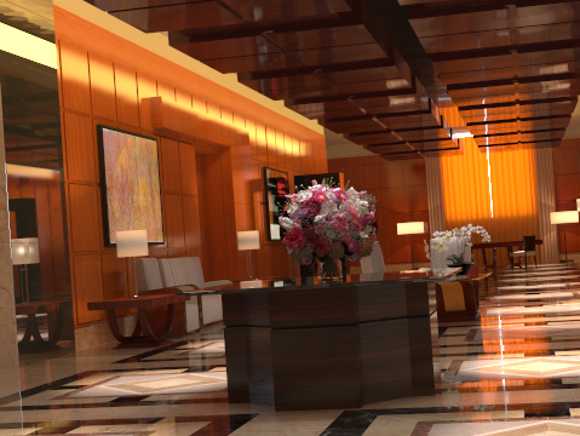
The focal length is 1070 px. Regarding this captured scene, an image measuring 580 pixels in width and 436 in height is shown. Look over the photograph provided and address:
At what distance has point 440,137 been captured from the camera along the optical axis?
81.0ft

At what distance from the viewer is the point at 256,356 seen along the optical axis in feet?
22.0

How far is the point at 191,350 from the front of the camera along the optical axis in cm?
1083

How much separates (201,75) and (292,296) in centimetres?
1151

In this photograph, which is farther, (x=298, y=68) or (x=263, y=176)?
(x=263, y=176)

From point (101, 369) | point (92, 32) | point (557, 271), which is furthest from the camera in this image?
point (557, 271)

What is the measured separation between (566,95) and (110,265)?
927 centimetres

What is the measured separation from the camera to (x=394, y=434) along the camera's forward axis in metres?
5.33

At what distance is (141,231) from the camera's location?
11.6 m

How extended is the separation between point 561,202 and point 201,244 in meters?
17.9

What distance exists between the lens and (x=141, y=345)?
38.1 ft

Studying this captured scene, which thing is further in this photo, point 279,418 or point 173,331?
point 173,331

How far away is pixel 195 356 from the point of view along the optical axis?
400 inches

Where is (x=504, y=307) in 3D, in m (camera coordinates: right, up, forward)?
(2.83, -1.17, 14.07)

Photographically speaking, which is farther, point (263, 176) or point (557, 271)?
point (557, 271)

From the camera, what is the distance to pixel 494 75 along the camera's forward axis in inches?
617

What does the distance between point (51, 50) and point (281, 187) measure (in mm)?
10850

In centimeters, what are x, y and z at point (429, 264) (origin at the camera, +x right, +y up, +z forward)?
(440, -147, 3375)

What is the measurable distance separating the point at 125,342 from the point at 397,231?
865 inches

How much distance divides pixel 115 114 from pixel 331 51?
2815 millimetres

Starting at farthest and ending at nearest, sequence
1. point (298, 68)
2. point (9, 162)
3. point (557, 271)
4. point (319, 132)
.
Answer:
1. point (319, 132)
2. point (557, 271)
3. point (298, 68)
4. point (9, 162)

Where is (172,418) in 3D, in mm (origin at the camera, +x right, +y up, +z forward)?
(-697, -1191, 6372)

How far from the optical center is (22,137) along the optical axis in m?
10.8
